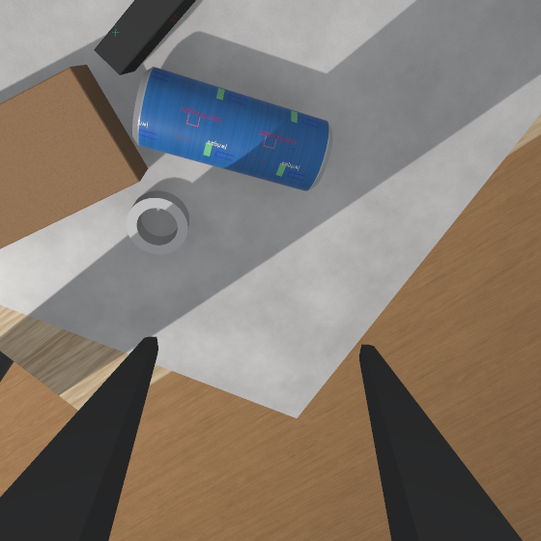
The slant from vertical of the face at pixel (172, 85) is 39 degrees.
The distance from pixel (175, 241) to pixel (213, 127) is 10.7 cm.
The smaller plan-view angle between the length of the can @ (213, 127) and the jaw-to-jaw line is 14 degrees.
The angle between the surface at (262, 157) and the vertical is 74 degrees.
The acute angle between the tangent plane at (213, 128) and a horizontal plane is 6 degrees.
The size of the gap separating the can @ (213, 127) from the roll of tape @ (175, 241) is 3.8 cm.
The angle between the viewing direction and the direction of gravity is 27 degrees.
